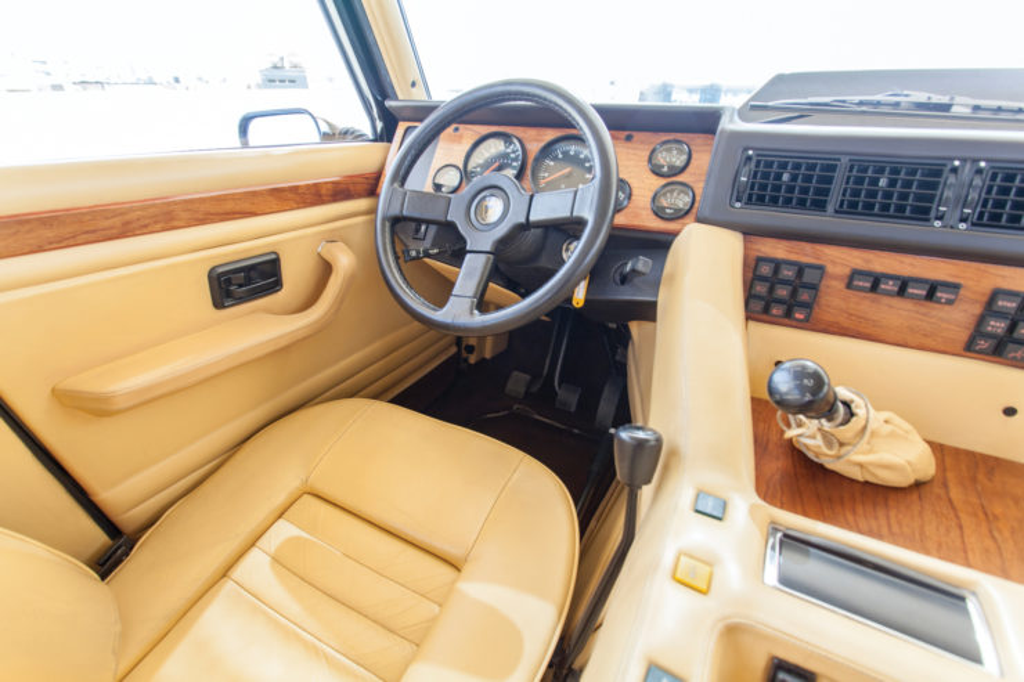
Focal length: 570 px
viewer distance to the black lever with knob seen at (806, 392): 0.522m
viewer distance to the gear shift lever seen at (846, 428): 0.570m
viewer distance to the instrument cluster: 1.014m
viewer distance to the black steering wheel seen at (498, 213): 0.856m
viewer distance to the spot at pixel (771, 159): 0.745m
